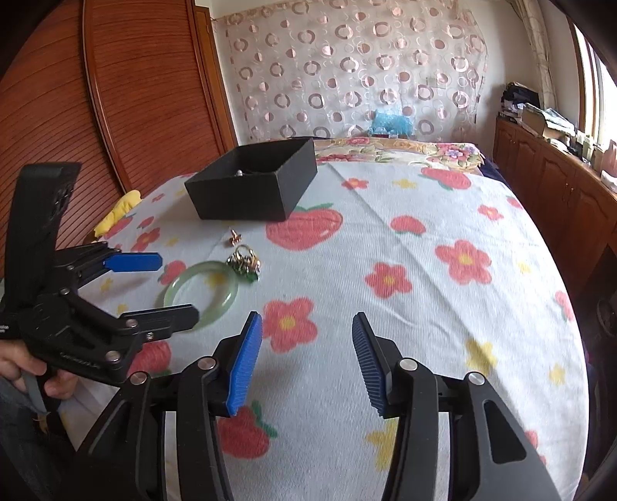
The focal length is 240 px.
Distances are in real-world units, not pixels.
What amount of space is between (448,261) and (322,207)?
14.5cm

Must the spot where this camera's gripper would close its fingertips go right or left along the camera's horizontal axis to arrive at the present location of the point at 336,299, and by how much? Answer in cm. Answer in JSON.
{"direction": "right", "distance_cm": 1.9}

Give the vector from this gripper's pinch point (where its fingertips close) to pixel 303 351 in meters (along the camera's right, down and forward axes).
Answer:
(-0.003, 0.021, 0.011)

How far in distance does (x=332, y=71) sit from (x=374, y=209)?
6.511 ft

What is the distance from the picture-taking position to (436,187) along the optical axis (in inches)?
10.40

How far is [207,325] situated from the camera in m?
0.164

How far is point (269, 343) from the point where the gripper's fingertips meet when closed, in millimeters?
37

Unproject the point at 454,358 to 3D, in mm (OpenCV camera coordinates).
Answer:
(90, 61, 116)

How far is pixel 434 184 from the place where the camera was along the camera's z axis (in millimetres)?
272

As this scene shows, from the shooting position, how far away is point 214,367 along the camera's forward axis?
0.240ft

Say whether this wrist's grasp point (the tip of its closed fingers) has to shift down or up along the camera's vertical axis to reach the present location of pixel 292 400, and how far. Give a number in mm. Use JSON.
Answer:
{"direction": "down", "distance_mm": 43}

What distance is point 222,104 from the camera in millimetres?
1822

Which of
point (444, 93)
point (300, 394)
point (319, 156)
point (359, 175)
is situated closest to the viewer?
point (300, 394)

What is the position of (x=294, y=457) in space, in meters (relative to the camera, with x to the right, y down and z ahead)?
(-0.007, 0.103, 0.092)

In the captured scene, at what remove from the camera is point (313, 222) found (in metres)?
0.241

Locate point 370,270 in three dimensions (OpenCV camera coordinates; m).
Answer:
(0.049, 0.008, 0.181)

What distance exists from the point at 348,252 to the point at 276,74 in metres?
2.207

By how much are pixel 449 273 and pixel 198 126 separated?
138.1 centimetres

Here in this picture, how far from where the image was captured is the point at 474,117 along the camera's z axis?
1346 mm

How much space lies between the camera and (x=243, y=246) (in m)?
0.228

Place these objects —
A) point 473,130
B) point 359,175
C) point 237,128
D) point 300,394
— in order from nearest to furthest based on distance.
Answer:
point 300,394 < point 359,175 < point 473,130 < point 237,128

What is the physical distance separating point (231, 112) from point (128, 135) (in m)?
1.609

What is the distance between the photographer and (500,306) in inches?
5.20

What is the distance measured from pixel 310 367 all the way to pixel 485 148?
233.1 centimetres

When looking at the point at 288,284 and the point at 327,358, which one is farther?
the point at 288,284

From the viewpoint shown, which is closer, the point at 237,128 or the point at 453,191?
the point at 453,191

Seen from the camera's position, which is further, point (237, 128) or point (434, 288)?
point (237, 128)
